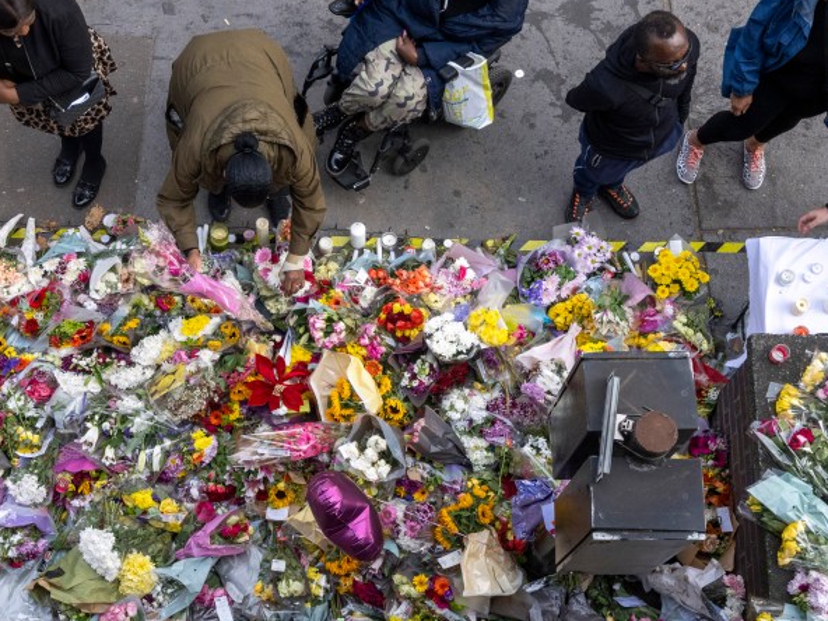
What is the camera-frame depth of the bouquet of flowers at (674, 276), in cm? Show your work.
Opposite edges: (647, 275), (709, 275)
Real size across the line of sight ≈ 29.8 cm
Apparent size = 709 - 647 = 62 px
Focal length ≈ 950 px
Depth = focal length · real size / apparent size = 950 · 29.8 / 62 = 456.6 cm
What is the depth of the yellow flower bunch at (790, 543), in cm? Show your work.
Opposite edges: (795, 521), (786, 566)
Real size across the line of sight ≈ 16.5 cm
Apparent size = √((795 - 786)² + (566 - 521)²) = 46 px
Depth = focal length · real size / apparent size = 950 · 16.5 / 46 = 340.8 cm
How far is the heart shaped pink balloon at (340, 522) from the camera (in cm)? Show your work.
Opposite edges: (315, 475), (377, 557)
Real size across the line of sight ≈ 38.9 cm
Apparent size = √((377 - 315)² + (557 - 475)²) = 103 px
Depth = focal length · real size / apparent size = 950 · 38.9 / 103 = 358.8 cm
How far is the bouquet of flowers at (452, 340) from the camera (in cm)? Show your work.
Opposite edges: (430, 318), (470, 358)
Real size across the line of sight ≈ 24.6 cm
Apparent size = √((470 - 430)² + (358 - 318)²) = 57 px
Depth = focal length · real size / apparent size = 950 · 24.6 / 57 = 410.0 cm
